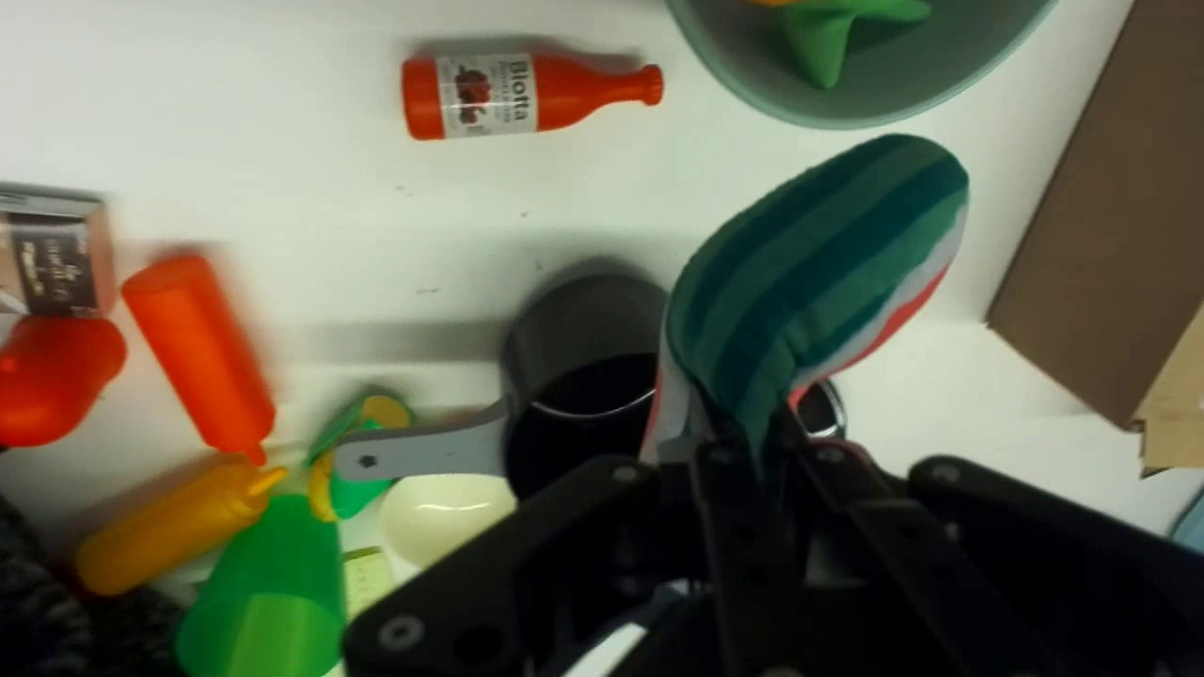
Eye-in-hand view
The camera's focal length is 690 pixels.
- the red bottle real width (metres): 0.032
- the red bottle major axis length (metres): 0.109
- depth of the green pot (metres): 0.264
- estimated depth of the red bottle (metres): 0.286
